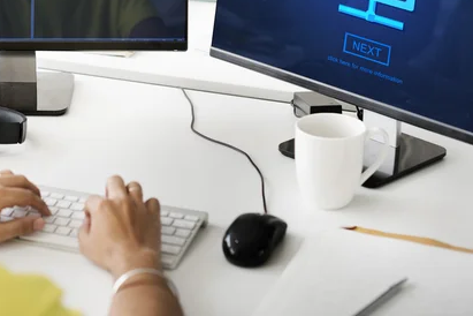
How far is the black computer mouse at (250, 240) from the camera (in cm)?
167.2
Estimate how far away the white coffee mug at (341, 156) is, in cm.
177.9
